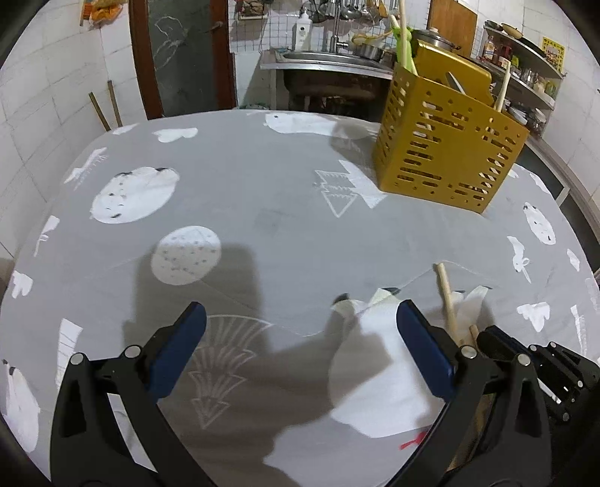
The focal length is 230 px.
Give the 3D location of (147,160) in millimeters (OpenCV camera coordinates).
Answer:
(-201, -105, 246)

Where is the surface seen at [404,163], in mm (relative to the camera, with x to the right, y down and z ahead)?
(102, -74, 203)

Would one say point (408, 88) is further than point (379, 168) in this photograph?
No

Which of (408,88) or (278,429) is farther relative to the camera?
(408,88)

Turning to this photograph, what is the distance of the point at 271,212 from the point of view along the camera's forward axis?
7.87 inches

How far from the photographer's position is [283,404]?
11.1 cm

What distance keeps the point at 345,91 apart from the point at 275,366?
102.9 centimetres

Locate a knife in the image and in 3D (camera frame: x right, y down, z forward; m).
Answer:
[457,84], at (0.161, -0.158, 0.155)

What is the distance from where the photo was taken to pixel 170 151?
10.12 inches

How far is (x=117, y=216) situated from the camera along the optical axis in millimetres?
187

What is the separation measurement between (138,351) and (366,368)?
0.13 m

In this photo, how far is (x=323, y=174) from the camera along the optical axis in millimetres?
236

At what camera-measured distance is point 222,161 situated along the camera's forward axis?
244mm

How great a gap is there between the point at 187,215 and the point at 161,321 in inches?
3.90

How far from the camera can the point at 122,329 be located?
4.88 inches

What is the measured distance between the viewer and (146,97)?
1062 mm

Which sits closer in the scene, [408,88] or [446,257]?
[408,88]

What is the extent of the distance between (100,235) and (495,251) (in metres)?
0.42
